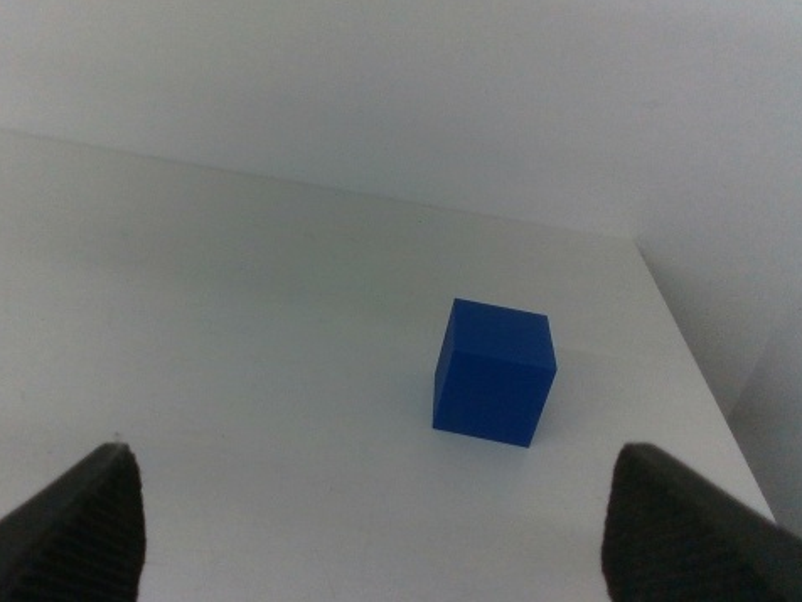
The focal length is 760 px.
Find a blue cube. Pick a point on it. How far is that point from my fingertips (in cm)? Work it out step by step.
Where the fingertips would meet: at (371, 508), depth ≈ 11.9 cm
Blue cube: at (491, 370), depth ≈ 35.8 cm
Forward = object depth - fingertip depth = 35.8 - 11.9 = 23.9 cm
Right of the fingertips ≈ 7.1 cm
Down from the fingertips ≈ 0.0 cm
Total distance = √(forward² + right² + down²) = √(23.9² + 7.1² + 0.0²) = 24.9 cm
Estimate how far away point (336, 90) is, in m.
0.59
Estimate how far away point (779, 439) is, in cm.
62.1
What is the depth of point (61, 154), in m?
0.61
